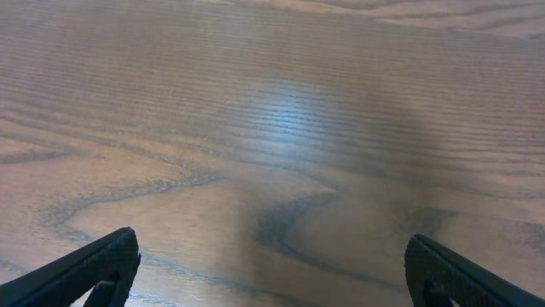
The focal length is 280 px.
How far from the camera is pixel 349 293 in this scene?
15.9 centimetres

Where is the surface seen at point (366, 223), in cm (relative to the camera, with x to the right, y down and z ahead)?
(6.2, 4.5, 17.8)

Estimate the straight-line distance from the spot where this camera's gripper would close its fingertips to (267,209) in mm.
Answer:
86

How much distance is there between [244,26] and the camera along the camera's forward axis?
0.839 feet

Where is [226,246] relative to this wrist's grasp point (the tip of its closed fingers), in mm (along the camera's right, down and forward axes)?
(-26, 23, 75)

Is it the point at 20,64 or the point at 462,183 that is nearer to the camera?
the point at 462,183

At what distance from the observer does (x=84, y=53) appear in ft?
0.782

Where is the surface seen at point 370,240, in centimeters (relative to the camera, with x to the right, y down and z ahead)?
(6.3, 5.5, 17.3)

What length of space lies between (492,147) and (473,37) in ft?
0.384

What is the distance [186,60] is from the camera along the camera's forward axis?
0.775ft

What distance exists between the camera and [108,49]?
0.241m

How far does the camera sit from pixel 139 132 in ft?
0.670

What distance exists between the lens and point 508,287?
60 mm

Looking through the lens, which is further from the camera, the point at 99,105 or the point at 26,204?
the point at 99,105

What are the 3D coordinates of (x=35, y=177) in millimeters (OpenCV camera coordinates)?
(-161, 17, 187)

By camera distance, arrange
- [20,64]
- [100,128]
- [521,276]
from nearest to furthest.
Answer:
[521,276], [100,128], [20,64]

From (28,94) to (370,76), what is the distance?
0.278 metres

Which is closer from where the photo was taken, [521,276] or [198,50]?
[521,276]

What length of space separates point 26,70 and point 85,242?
0.164 metres

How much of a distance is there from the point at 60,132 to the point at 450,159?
0.945ft

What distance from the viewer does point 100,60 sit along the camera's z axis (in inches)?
9.24

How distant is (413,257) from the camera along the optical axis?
3.55 inches

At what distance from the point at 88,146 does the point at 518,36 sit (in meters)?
0.383

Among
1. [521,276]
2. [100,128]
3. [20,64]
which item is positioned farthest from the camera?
[20,64]

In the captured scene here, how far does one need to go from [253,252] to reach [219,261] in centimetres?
2.1

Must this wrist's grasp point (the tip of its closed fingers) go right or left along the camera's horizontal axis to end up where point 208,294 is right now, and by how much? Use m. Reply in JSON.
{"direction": "left", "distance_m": 0.035}

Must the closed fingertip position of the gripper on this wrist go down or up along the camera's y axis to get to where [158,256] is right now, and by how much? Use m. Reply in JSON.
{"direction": "down", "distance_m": 0.028}
